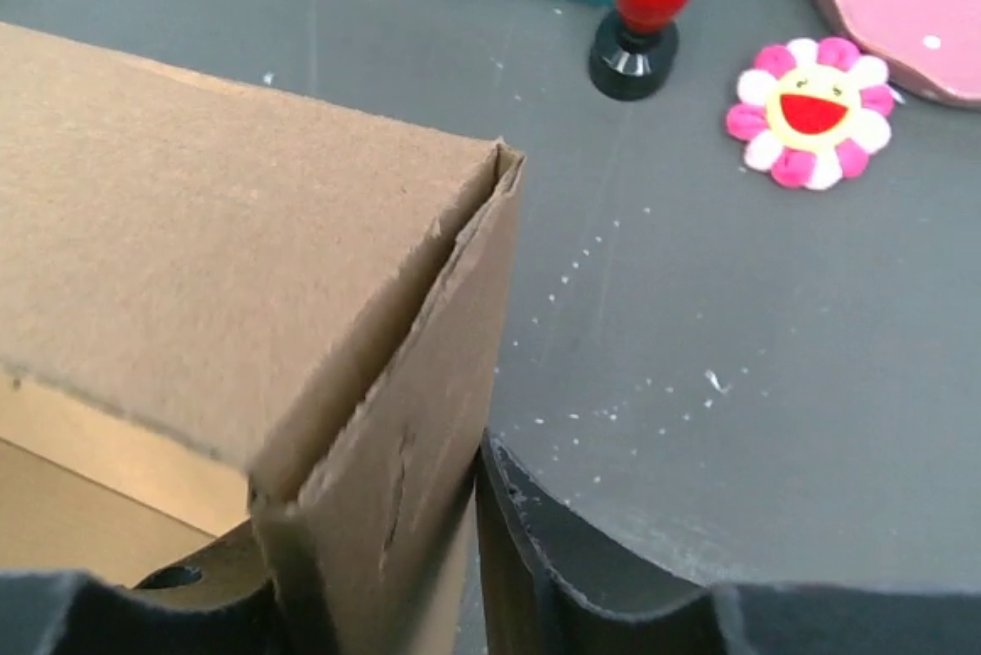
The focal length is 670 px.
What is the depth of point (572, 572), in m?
0.077
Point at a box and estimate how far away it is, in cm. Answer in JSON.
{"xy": [200, 305], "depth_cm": 7.3}
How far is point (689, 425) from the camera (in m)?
0.298
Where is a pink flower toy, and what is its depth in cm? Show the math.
Position in the image: (809, 115)
Edge pixels: (738, 104), (887, 120)
Apparent size = sqrt((887 - 738)^2 + (120 - 104)^2) = 150 px
Actual size ≈ 6.5 cm
Depth = focal length * actual size / apparent size = 670 * 6.5 / 150 = 29.0 cm
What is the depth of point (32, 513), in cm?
25.3
